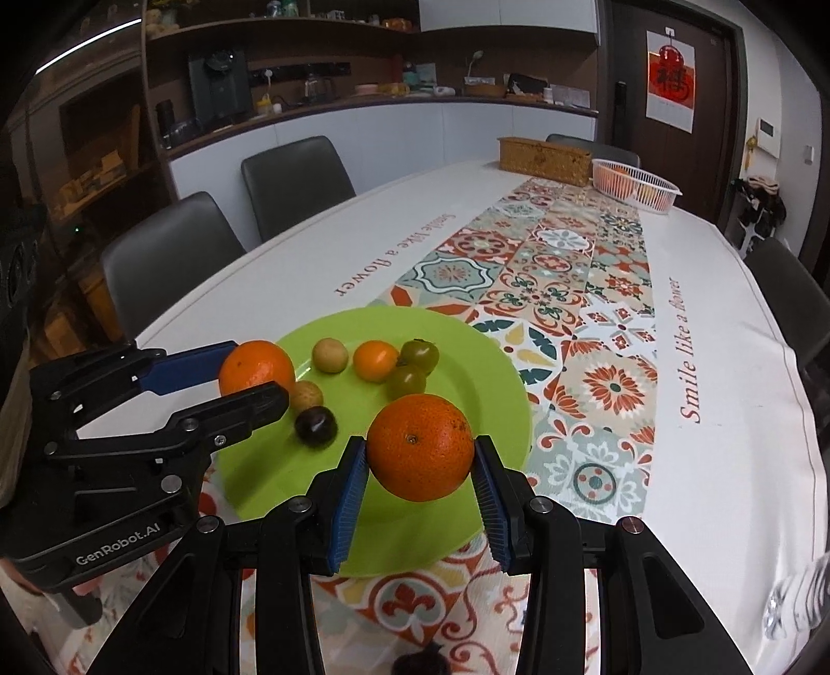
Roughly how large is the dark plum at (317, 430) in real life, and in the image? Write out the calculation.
Physical span ≈ 2.7 cm
Edge pixels: (307, 409), (326, 447)
Span in pixels = sqrt((326 - 307)^2 + (447 - 409)^2) = 42 px
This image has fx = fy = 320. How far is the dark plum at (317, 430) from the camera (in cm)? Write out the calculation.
Depth = focal length * physical span / span in pixels = 320 * 2.7 / 42 = 20.6 cm
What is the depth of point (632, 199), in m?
0.575
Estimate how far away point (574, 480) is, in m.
0.179
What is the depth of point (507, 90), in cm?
132.6
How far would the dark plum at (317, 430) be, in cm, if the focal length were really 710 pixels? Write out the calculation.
Depth = focal length * physical span / span in pixels = 710 * 2.7 / 42 = 45.6 cm
